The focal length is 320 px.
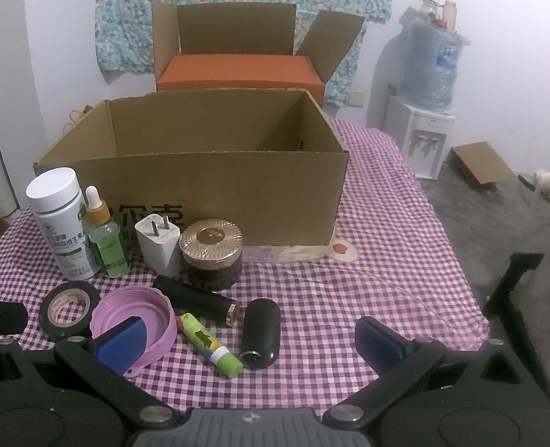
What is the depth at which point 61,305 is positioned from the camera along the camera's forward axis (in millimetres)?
257

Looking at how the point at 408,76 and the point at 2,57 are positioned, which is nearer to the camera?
the point at 2,57

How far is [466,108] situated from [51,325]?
194.3 cm

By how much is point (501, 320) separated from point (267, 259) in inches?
23.07

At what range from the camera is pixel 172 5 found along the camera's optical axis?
81.8 cm

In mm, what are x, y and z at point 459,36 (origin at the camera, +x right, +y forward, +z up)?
(813, 1082, 820)

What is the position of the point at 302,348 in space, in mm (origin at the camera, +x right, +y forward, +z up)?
(24, 252, -100)

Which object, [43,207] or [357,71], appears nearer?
[43,207]

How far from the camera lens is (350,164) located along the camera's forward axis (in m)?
0.51

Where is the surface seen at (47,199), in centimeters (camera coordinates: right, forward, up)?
(-18.9, 22.6, 2.3)

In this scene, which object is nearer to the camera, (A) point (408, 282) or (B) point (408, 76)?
(A) point (408, 282)

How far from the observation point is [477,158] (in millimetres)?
1550

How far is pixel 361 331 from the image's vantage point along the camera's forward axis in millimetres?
131

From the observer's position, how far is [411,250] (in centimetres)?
35.7

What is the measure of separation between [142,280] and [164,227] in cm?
5.9

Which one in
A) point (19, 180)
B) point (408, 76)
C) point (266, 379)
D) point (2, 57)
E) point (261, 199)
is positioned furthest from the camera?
point (408, 76)

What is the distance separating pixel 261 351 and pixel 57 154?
11.62 inches

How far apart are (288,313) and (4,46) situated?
48.80 inches

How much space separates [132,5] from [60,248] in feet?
4.70

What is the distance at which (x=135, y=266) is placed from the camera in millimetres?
308

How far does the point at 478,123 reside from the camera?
5.128 ft

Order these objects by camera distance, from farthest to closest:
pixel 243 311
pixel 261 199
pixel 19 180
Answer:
pixel 19 180
pixel 261 199
pixel 243 311

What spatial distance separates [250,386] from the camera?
0.22m
